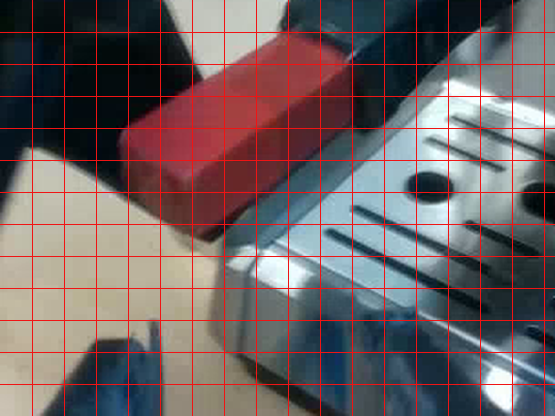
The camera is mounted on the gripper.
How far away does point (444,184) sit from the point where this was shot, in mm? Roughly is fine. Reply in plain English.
Approximately 408 mm.

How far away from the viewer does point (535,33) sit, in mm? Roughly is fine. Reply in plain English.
Looks like 414 mm.

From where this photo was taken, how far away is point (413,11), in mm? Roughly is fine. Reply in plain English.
253 mm.

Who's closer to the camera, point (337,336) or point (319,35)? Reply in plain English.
Point (319,35) is closer to the camera.

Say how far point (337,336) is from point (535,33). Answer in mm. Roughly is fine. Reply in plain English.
Around 138 mm.

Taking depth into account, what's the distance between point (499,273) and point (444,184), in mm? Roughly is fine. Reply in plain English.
I'd say 49 mm.

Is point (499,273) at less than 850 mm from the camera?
Yes.

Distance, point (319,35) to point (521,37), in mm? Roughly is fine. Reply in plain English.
Close to 195 mm.

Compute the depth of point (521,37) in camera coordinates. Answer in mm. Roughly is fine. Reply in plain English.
It's about 417 mm away.

